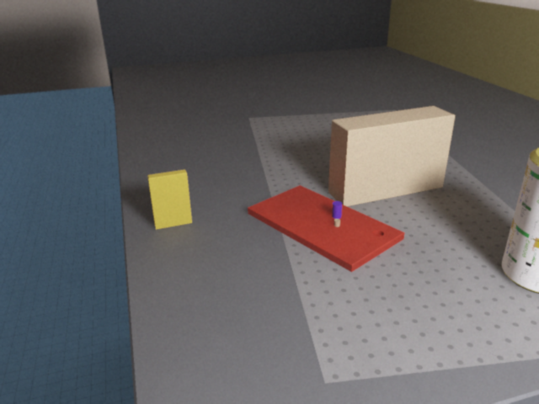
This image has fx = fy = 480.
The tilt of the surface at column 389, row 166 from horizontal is 90°.
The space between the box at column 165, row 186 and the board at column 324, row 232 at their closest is 0.066 meters.
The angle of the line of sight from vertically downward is 62°.
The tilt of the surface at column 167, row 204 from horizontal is 90°.
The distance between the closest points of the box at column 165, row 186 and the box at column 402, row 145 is 0.178 meters.
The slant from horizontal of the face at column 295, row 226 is 0°.
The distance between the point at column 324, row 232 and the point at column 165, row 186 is 0.178 meters.
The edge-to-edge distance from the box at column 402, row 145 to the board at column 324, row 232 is 0.007 meters.
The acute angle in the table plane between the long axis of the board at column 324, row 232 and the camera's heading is 41°.
